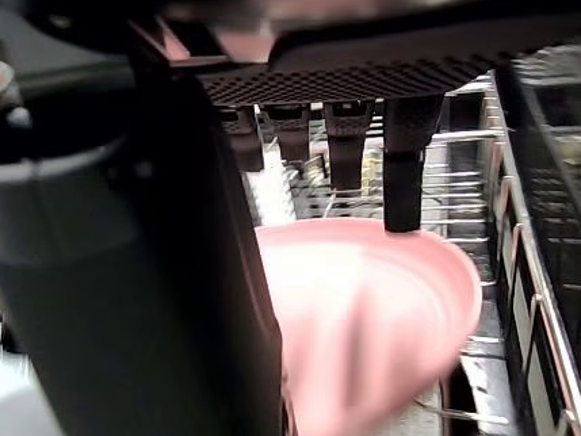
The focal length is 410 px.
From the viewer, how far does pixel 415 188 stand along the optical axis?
0.16 meters

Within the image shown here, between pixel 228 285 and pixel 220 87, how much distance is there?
0.122 ft

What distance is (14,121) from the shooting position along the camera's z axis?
0.05 m

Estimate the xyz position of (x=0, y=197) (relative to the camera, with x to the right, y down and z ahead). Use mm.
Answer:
(-32, -2, 47)

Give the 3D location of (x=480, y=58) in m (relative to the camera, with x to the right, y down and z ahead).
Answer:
(0.030, -0.026, 0.064)

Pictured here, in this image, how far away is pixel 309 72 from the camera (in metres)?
0.07

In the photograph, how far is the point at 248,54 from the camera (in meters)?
0.06

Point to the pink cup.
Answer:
(364,318)

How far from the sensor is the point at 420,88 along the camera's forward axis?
8.1 cm

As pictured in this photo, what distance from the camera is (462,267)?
0.665 ft

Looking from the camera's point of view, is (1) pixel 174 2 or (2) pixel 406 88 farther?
(2) pixel 406 88

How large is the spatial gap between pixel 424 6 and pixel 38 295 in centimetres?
5.9

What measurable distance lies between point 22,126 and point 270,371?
0.06 meters

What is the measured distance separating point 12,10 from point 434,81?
0.07m

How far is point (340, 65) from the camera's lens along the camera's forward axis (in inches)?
2.72

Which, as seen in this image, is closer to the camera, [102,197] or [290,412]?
[102,197]

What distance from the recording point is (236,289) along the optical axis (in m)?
0.07
